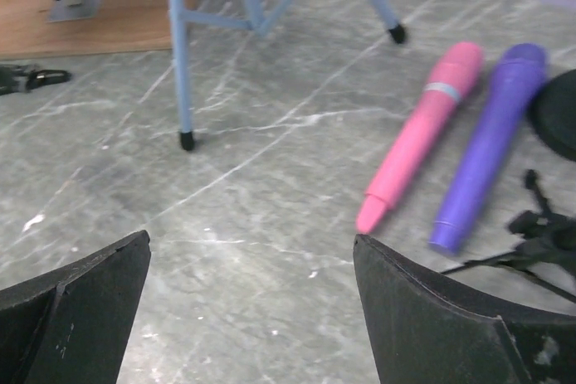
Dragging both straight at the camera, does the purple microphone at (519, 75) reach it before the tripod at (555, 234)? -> No.
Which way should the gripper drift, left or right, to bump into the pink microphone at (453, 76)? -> Right.
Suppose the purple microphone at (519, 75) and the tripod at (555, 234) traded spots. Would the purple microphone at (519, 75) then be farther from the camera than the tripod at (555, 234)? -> No.
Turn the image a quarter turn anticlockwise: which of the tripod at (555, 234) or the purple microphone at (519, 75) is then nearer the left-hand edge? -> The purple microphone.
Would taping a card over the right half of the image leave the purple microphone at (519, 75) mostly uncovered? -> No.
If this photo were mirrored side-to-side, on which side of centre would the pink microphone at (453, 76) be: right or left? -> Left.
